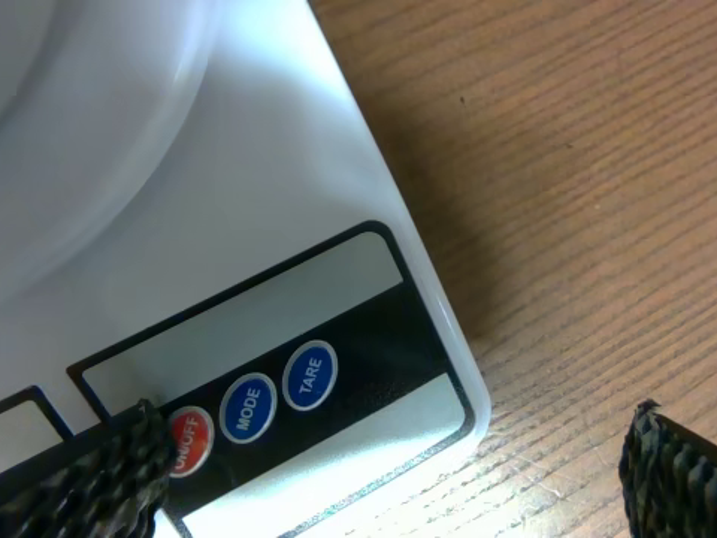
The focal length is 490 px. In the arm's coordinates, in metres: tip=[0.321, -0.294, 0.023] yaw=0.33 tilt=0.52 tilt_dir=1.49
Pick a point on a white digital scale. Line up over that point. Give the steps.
White digital scale: at (175, 259)
Where the gripper would land: (385, 422)
Gap right in the picture ≈ -0.043 m
Gap up in the picture ≈ 0.036 m
Picture right, in the arm's axes = (cos(yaw), sin(yaw)) = (cos(0.33), sin(0.33)) = (0.946, 0.324)
Picture up, in the arm's axes = (-sin(yaw), cos(yaw)) = (-0.324, 0.946)
Move = gap right × picture right + gap up × picture up = -0.043 × (0.946, 0.324) + 0.036 × (-0.324, 0.946) = (-0.052, 0.020) m
Target = tip + move = (0.321, -0.294) + (-0.052, 0.020) = (0.269, -0.274) m
Distance to move = √((-0.052)² + 0.020²) = 0.056 m
Lined up before moving (within 0.02 m)? 0.056 ≥ 0.02, so no
